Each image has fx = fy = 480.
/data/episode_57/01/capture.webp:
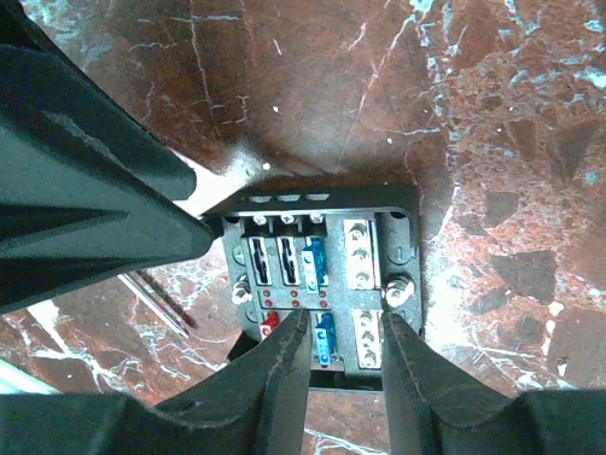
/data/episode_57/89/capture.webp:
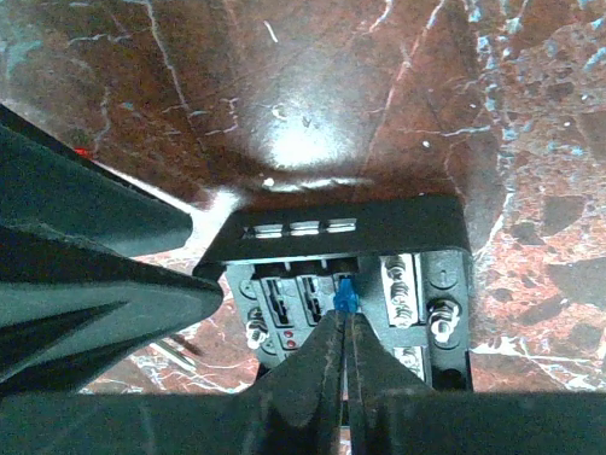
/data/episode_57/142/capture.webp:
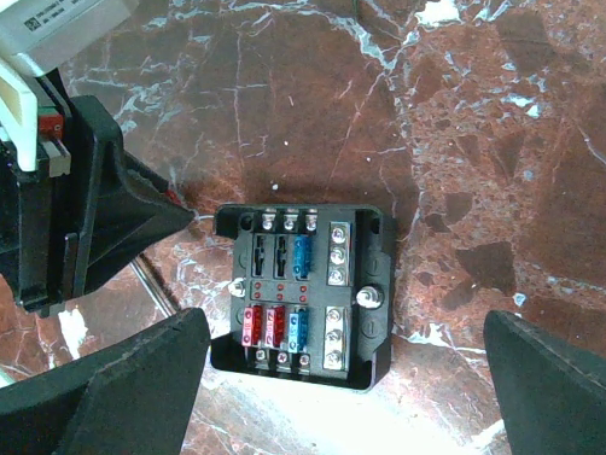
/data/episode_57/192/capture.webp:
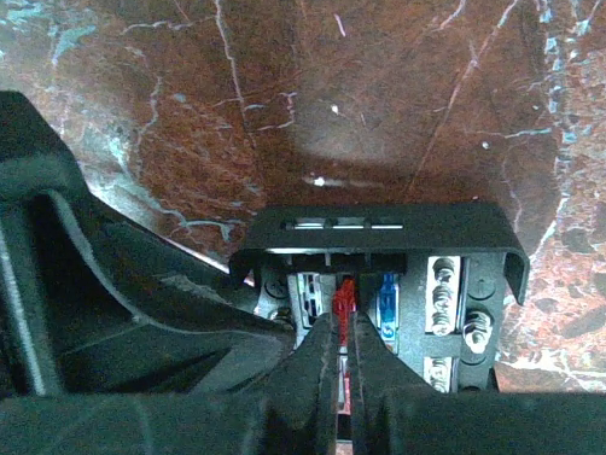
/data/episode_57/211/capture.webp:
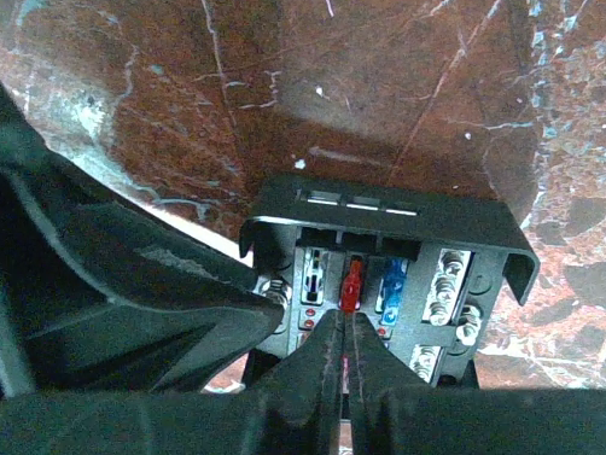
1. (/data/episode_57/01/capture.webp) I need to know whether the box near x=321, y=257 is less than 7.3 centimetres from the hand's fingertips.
Yes
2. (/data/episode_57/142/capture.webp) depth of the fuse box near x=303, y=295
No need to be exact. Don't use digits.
Twenty-three centimetres
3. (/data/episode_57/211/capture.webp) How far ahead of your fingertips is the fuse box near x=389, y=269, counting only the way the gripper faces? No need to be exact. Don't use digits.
One centimetre
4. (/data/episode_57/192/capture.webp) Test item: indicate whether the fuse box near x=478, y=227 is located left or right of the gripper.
Right
